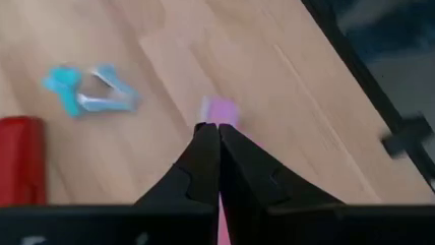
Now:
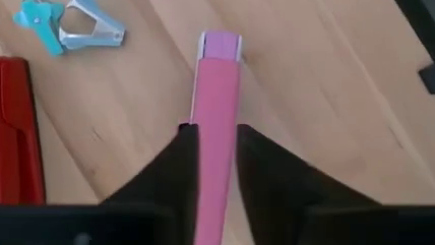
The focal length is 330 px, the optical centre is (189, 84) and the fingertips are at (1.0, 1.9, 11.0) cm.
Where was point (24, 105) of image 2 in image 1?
[38, 161]
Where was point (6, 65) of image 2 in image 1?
[28, 124]
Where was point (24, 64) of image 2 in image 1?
[43, 124]
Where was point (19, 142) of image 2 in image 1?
[33, 198]
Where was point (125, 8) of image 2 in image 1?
[136, 78]
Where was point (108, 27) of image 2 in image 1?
[122, 94]
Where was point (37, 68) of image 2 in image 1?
[53, 128]
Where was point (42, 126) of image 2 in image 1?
[51, 182]
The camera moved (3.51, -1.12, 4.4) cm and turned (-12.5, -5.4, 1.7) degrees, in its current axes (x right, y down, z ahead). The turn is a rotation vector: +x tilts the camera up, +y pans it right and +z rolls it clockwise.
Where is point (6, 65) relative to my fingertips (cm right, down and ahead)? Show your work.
In image 1: (28, 124)
Lens distortion: small
Without the rotation = (28, 124) rotated by (12.5, 5.4, -1.7) degrees = (66, 56)
Disparity in x = 66 - 6 = 60 px
Pixels from centre = 66 - 189 = -123 px
Depth = (focal length · move right - pixels from centre · move ahead) / disparity = (330 · 3.51 - (-123) · 4.4) / 60 = (1158.3 - (-541.2)) / 60 = 1699.5 / 60 = 28.3 cm
Right of the camera ≈ -15.9 cm
Down from the camera ≈ -1.6 cm
Offset = (right, down, depth) - fingertips = (-15.9, -1.6, 28.3) - (1.0, 1.9, 11.0) = (-16.9, -3.5, 17.3) cm
Between the fingers? no
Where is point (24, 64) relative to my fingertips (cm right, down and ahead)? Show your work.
In image 1: (43, 124)
Lens distortion: small
Without the rotation = (43, 124) rotated by (12.5, 5.4, -1.7) degrees = (79, 55)
Disparity in x = 79 - 24 = 55 px
Pixels from centre = 79 - 189 = -110 px
Depth = (focal length · move right - pixels from centre · move ahead) / disparity = (330 · 3.51 - (-110) · 4.4) / 55 = (1158.3 - (-484)) / 55 = 1642.3 / 55 = 29.9 cm
Right of the camera = (x - centre x) · depth / focal length = (24 - 189) · 29.9 / 330 = -14.9 cm
Down from the camera = (y - centre y) · depth / focal length = (64 - 84) · 29.9 / 330 = -1.8 cm
Offset = (right, down, depth) - fingertips = (-14.9, -1.8, 29.9) - (1.0, 1.9, 11.0) = (-15.9, -3.7, 18.9) cm
Between the fingers? no
